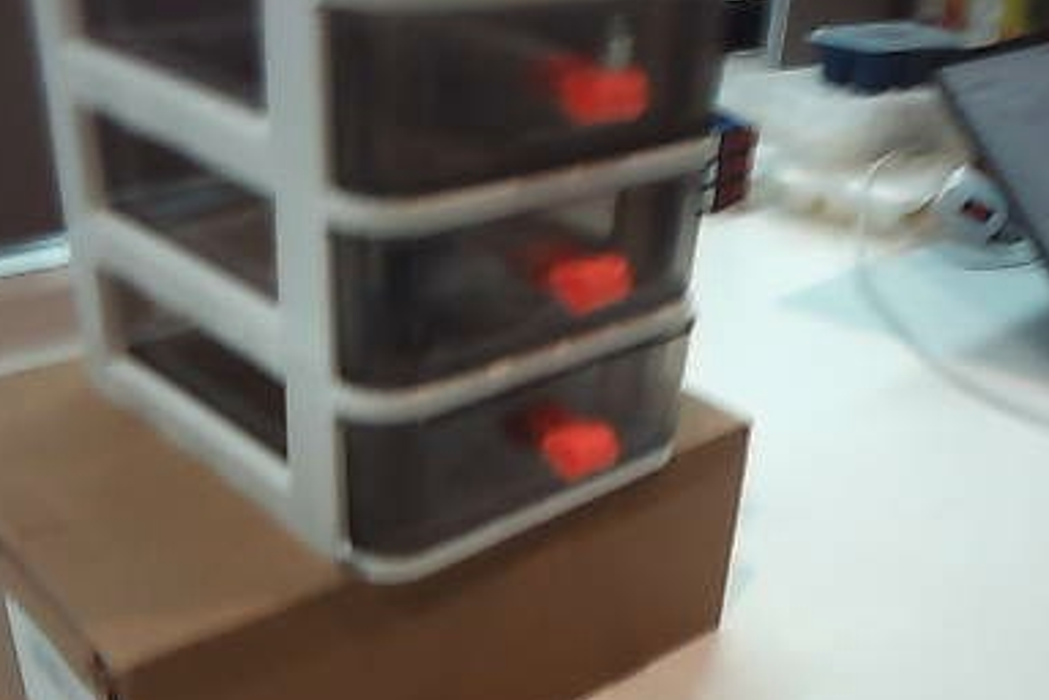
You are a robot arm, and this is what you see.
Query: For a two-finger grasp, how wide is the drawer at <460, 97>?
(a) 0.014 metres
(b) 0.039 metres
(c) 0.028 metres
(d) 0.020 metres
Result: (b) 0.039 metres
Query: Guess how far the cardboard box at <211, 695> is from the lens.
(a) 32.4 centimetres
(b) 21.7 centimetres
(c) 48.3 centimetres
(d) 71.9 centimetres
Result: (a) 32.4 centimetres
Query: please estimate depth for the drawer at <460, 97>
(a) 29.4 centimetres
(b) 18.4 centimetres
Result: (a) 29.4 centimetres
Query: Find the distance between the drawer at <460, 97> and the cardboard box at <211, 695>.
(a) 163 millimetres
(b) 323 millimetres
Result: (a) 163 millimetres
